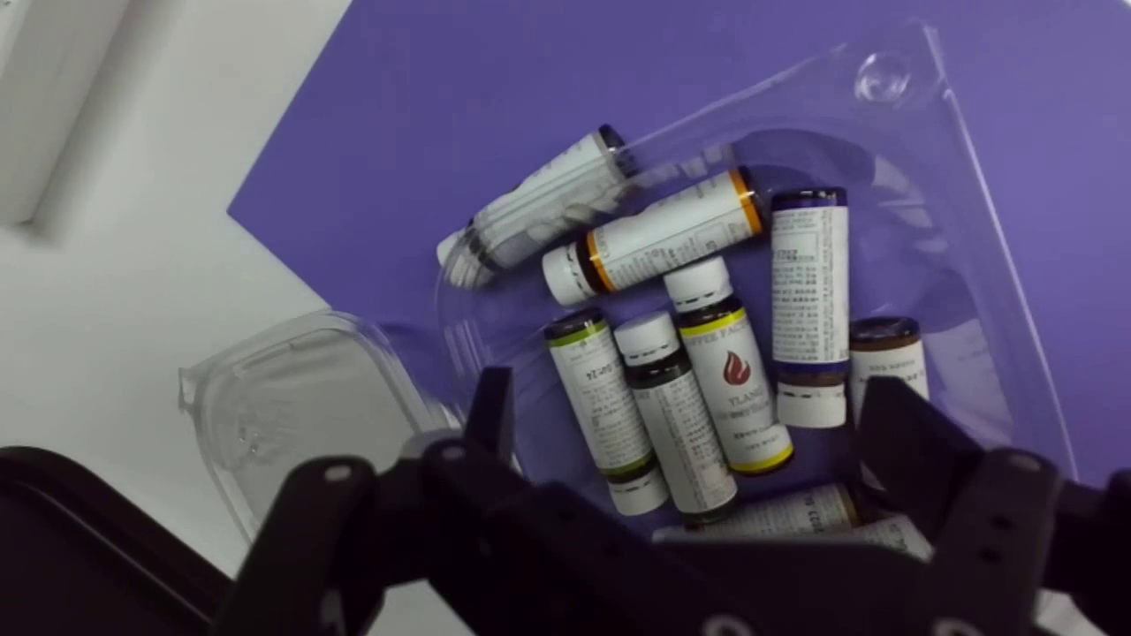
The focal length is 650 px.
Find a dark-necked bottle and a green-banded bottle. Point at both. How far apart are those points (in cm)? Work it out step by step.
Dark-necked bottle: pixel (685, 433), depth ≈ 23.2 cm
Green-banded bottle: pixel (603, 397), depth ≈ 23.7 cm
Gap across the image ≈ 3.2 cm
Depth gap = 23.7 - 23.2 = 0.5 cm
Distance = √(gap across the image² + depth gap²) = √(3.2² + 0.5²) = 3.2 cm
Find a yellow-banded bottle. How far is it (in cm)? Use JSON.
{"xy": [729, 381], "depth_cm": 22.4}
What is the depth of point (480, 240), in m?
0.23
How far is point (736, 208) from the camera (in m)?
0.21
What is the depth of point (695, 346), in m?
0.23
